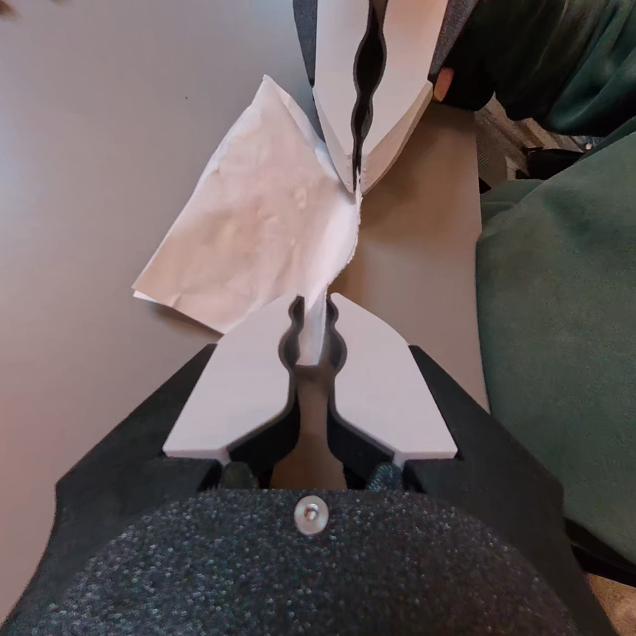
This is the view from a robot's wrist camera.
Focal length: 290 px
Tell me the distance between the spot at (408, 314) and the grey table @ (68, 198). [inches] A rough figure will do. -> 7
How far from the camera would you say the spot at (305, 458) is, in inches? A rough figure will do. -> 6
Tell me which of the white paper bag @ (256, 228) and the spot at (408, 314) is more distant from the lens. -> spot at (408, 314)
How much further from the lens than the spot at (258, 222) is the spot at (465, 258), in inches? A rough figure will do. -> 4
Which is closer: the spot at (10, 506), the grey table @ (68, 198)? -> spot at (10, 506)
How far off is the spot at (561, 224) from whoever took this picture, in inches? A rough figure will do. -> 8
